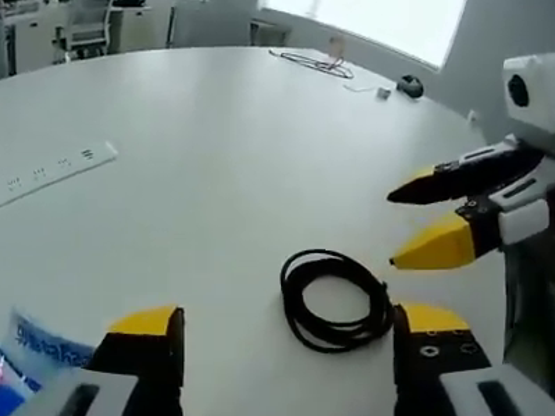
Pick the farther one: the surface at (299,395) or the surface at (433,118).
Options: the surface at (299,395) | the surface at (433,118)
the surface at (433,118)
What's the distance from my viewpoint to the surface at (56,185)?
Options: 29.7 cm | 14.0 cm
29.7 cm
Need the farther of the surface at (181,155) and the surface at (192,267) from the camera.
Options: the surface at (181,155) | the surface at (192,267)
the surface at (181,155)
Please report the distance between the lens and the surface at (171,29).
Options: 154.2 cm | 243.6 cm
243.6 cm
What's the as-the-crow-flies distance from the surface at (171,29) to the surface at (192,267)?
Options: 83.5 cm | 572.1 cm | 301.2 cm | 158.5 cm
301.2 cm
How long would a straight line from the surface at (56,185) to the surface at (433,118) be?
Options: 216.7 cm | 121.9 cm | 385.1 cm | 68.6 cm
121.9 cm
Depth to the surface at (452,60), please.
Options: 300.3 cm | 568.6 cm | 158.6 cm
158.6 cm
